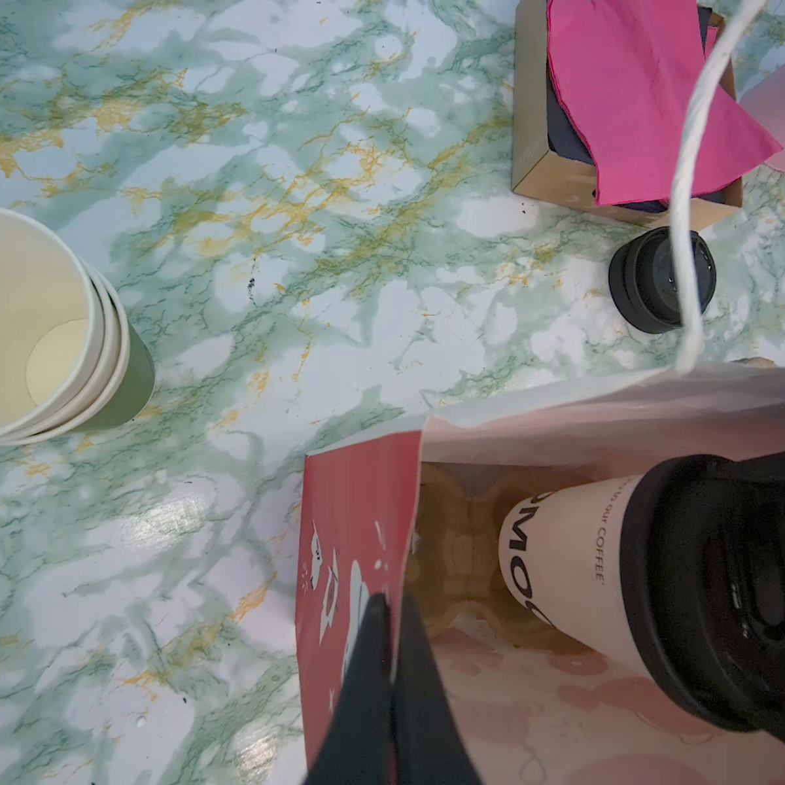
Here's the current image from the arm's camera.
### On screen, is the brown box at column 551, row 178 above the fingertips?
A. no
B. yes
B

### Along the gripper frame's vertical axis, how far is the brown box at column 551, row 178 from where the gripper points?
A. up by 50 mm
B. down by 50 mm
A

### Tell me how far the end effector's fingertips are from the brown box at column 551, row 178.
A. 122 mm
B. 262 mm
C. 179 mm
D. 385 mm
D

